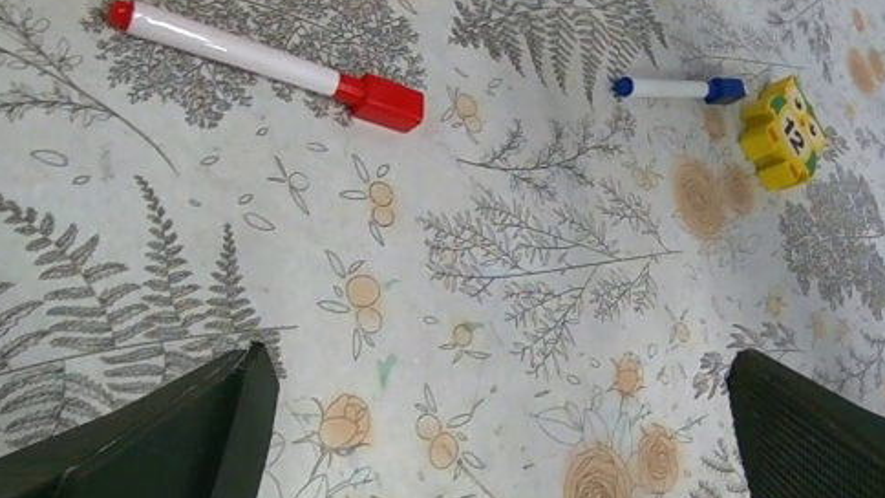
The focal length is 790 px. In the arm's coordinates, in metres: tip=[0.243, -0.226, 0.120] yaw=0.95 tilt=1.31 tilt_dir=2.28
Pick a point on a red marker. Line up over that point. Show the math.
Red marker: pixel (383, 103)
Going straight down, the gripper lands at: (248, 421)
Offset right in the image ~ 0.029 m
Offset up in the image ~ 0.111 m
Image right, in the arm's axes = (cos(yaw), sin(yaw)) = (cos(0.95), sin(0.95)) = (0.582, 0.813)
Image up, in the arm's axes = (-sin(yaw), cos(yaw)) = (-0.813, 0.582)
Move = offset right * image right + offset up * image up = 0.029 * (0.582, 0.813) + 0.111 * (-0.813, 0.582) = (-0.073, 0.088) m
Target = tip + move = (0.243, -0.226) + (-0.073, 0.088) = (0.170, -0.138) m
Length of the move = sqrt((-0.073)**2 + 0.088**2) = 0.114 m
Already lined up (within 0.02 m)? 0.114 >= 0.02, so no
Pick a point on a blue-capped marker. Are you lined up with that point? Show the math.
Blue-capped marker: pixel (723, 90)
Going straight down, the gripper lands at: (248, 421)
Offset right in the image ~ 0.241 m
Offset up in the image ~ 0.201 m
Image right, in the arm's axes = (cos(yaw), sin(yaw)) = (cos(0.95), sin(0.95)) = (0.582, 0.813)
Image up, in the arm's axes = (-sin(yaw), cos(yaw)) = (-0.813, 0.582)
Move = offset right * image right + offset up * image up = 0.241 * (0.582, 0.813) + 0.201 * (-0.813, 0.582) = (-0.023, 0.313) m
Target = tip + move = (0.243, -0.226) + (-0.023, 0.313) = (0.220, 0.087) m
Length of the move = sqrt((-0.023)**2 + 0.313**2) = 0.314 m
Lined up (within 0.02 m)? 0.314 >= 0.02, so no
